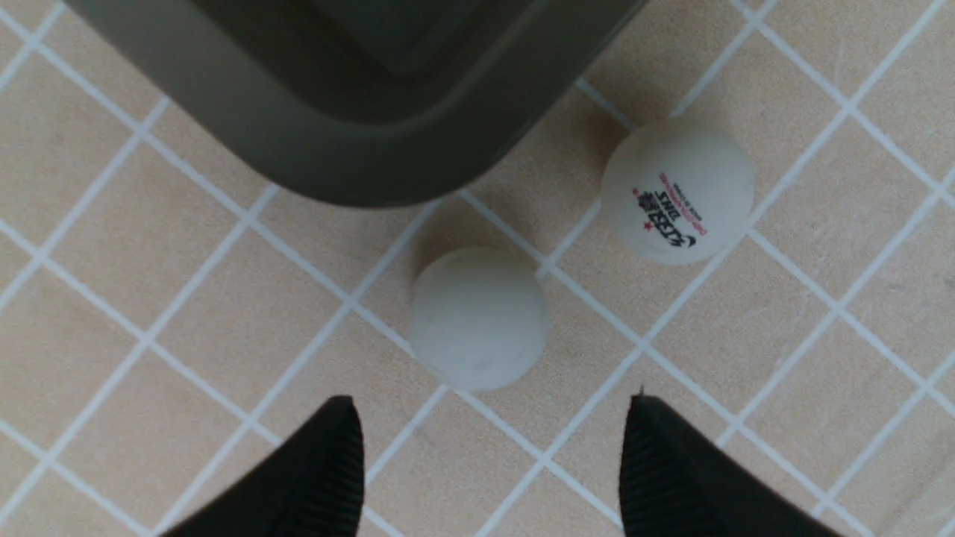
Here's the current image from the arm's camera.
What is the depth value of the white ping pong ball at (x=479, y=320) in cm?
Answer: ~17.4 centimeters
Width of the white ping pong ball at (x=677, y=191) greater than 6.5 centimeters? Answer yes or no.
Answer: no
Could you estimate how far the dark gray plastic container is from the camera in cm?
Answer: ~12.3 centimeters
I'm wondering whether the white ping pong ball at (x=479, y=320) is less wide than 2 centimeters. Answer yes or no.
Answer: no
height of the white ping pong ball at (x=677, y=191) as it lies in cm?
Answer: ~3.9 centimeters
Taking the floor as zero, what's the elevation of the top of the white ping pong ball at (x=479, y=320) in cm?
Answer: ~3.6 centimeters
